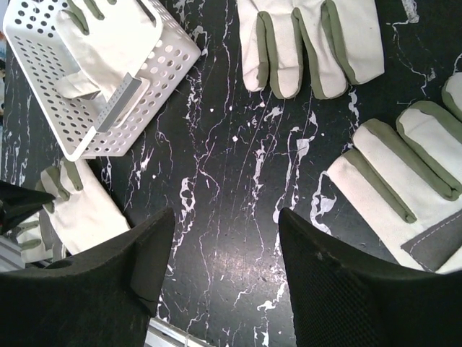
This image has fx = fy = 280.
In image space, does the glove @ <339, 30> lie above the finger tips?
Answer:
yes
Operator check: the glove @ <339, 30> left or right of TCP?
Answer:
right
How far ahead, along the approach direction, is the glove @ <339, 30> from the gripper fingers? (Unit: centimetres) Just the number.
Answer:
18.5
